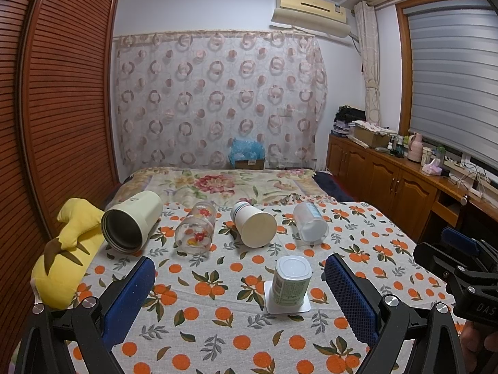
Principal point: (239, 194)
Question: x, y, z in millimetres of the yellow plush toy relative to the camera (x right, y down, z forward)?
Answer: (-448, 160, 386)

